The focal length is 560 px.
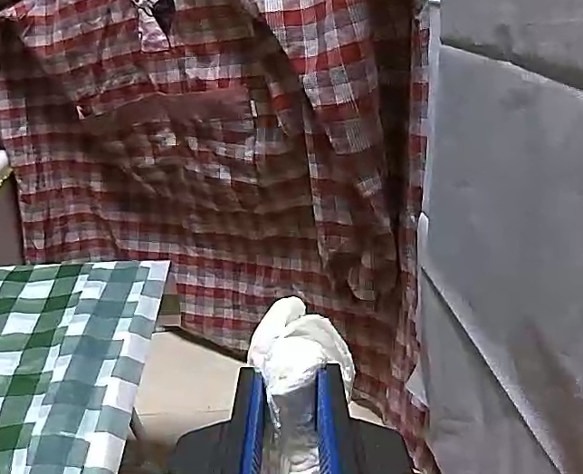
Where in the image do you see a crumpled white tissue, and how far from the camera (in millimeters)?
(300, 360), 120 millimeters

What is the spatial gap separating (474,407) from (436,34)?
0.932 feet

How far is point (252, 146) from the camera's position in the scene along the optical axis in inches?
26.18

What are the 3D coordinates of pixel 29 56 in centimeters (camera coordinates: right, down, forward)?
(-40.3, -28.0, 76.0)

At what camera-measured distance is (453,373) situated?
414 mm

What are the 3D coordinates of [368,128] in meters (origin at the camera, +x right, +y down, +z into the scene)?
(0.070, -0.098, 0.492)

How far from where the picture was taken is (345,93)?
1.552 ft

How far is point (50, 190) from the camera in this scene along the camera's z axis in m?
0.868

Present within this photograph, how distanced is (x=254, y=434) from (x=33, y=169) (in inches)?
34.15

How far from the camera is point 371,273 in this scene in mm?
593

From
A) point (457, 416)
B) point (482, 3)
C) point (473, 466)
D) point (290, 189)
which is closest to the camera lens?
point (482, 3)

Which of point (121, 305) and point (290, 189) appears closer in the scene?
point (121, 305)

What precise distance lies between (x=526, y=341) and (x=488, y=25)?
191mm

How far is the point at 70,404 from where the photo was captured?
0.378 metres

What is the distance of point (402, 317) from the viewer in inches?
23.66

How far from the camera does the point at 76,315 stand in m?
0.478

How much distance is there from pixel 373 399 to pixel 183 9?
0.571 metres

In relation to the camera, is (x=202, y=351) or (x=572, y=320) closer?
(x=572, y=320)
